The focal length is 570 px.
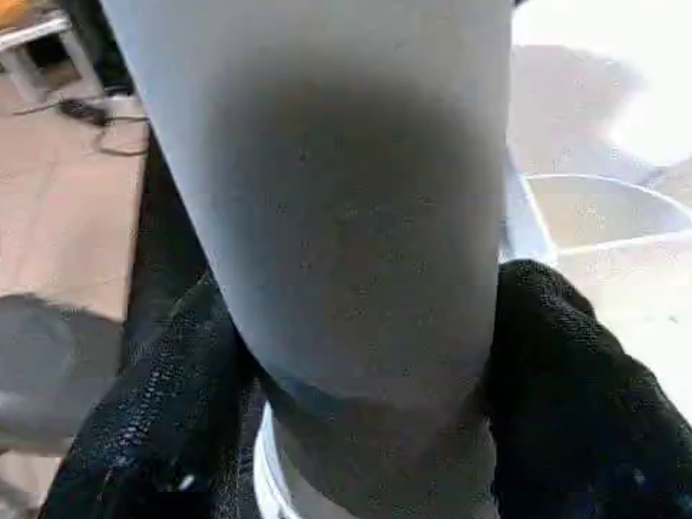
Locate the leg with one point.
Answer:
[353, 181]

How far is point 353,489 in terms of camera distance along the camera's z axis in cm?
9.9

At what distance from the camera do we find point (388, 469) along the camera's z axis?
0.309 feet

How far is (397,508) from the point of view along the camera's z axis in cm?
10.1

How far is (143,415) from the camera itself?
0.223 ft

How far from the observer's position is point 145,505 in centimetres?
6.1
